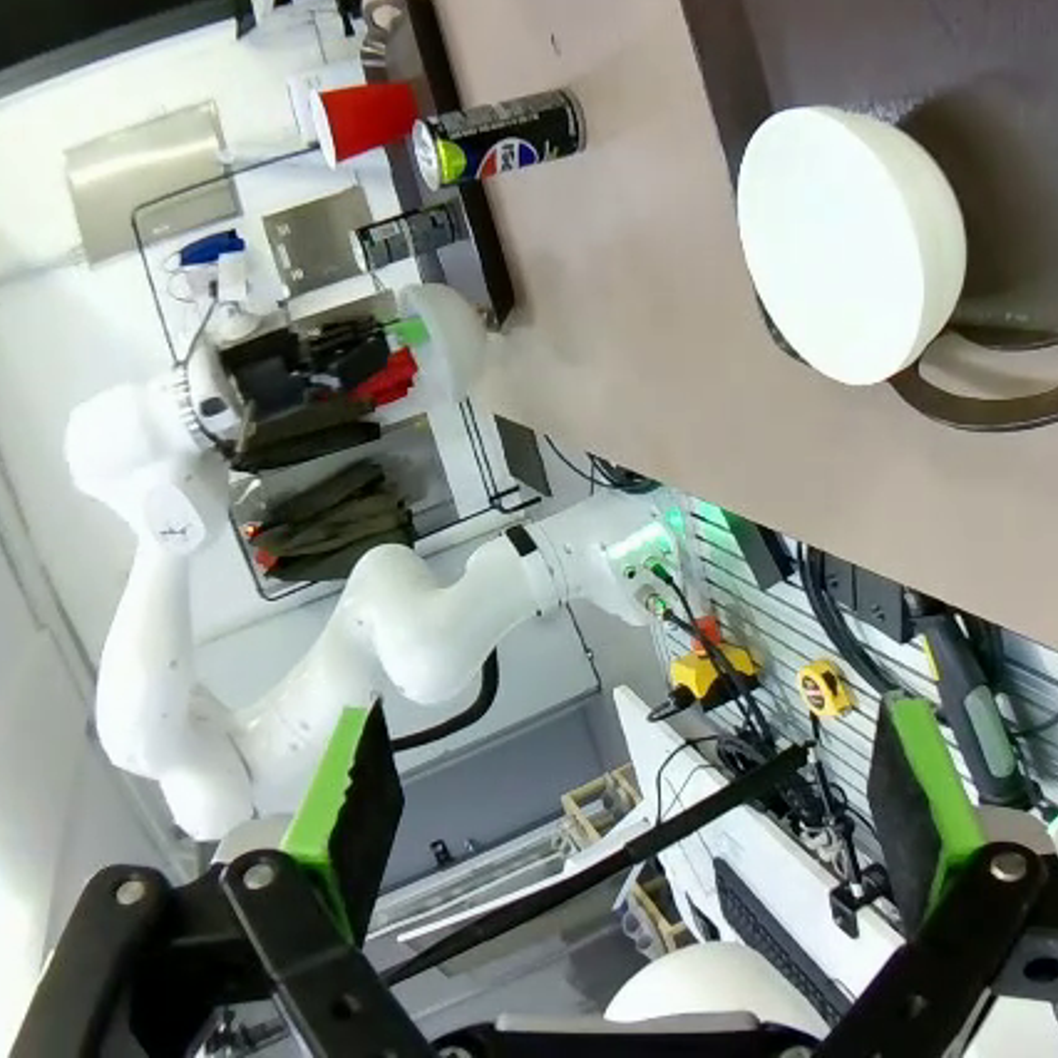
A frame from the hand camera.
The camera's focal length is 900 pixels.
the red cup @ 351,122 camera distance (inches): 36
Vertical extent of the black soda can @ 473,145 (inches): 4
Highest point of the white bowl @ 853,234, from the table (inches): 2
